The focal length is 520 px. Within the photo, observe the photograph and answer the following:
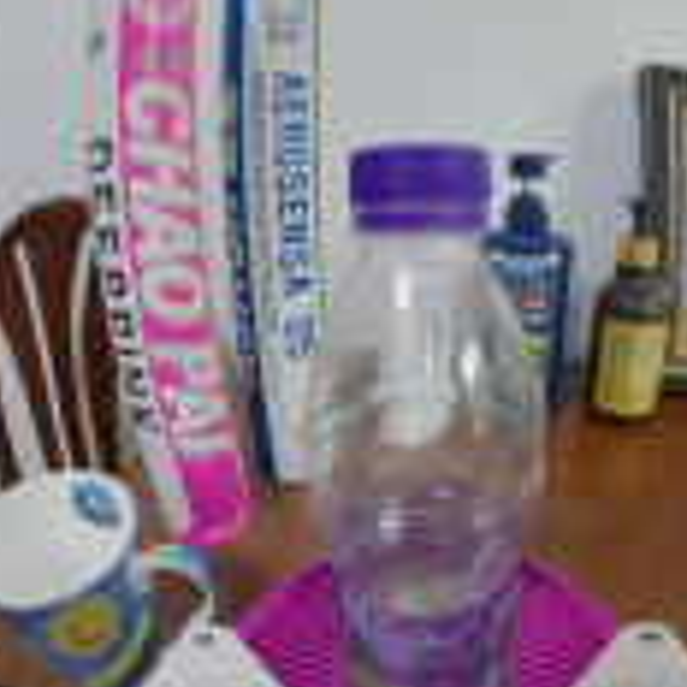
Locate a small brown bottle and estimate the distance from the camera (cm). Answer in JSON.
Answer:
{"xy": [636, 322], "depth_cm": 38.3}

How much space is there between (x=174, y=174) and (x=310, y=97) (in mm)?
112

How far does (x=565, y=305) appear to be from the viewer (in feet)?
1.332

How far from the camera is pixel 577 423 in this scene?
439 millimetres

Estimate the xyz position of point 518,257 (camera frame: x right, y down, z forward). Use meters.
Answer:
(0.136, -0.069, 0.390)

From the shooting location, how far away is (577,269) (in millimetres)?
540

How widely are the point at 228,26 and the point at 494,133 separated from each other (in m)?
0.338

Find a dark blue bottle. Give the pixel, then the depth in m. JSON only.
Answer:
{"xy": [524, 287], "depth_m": 0.394}

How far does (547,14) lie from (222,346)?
1.827ft

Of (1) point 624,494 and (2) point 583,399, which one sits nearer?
(1) point 624,494

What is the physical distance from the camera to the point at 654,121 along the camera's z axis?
1.331 ft

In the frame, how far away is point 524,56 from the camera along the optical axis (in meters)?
0.477

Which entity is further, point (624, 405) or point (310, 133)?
point (624, 405)

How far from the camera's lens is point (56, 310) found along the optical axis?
2.051ft

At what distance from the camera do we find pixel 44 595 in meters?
0.202

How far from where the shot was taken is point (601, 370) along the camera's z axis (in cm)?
41.8

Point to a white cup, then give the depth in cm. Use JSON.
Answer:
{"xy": [50, 553], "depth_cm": 21.7}

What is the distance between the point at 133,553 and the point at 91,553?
0.073 meters

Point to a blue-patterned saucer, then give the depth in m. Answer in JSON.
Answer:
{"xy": [121, 612], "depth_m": 0.174}

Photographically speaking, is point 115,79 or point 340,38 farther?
point 340,38

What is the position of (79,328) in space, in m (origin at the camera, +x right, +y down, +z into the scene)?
(-0.353, -0.021, 0.622)
